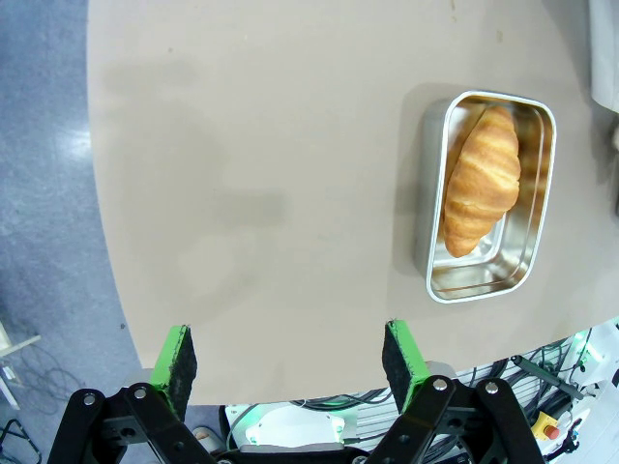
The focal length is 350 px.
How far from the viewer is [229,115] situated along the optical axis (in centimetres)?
26.7

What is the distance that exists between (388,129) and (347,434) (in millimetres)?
590

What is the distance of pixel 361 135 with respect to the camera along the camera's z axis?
0.289 metres

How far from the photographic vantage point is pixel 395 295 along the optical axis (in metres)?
0.358

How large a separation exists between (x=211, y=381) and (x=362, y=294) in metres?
0.197

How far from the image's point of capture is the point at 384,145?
29.6 centimetres

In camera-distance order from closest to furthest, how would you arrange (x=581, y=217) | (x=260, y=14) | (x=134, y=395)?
(x=134, y=395) < (x=260, y=14) < (x=581, y=217)

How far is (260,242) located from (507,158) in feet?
0.769

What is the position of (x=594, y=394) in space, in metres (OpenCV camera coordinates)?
(0.947, 0.525, 0.796)

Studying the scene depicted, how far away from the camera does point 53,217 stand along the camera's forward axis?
1089 millimetres

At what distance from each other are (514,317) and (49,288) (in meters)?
1.578

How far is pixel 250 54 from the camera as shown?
251 mm

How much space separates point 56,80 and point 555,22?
135.5 cm

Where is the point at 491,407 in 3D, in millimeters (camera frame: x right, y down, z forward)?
(52, 49, 83)

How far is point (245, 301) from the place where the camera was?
1.092ft

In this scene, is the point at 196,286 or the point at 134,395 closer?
the point at 134,395

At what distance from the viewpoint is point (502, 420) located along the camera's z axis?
0.078 m

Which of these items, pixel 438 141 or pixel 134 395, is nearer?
pixel 134 395

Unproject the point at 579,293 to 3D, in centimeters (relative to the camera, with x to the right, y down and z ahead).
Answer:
(41.6, 8.7, 42.1)

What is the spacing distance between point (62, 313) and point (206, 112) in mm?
1447

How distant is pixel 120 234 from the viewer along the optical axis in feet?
0.948

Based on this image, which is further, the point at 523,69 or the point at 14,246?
the point at 14,246

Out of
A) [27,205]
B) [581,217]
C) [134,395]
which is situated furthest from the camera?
[27,205]
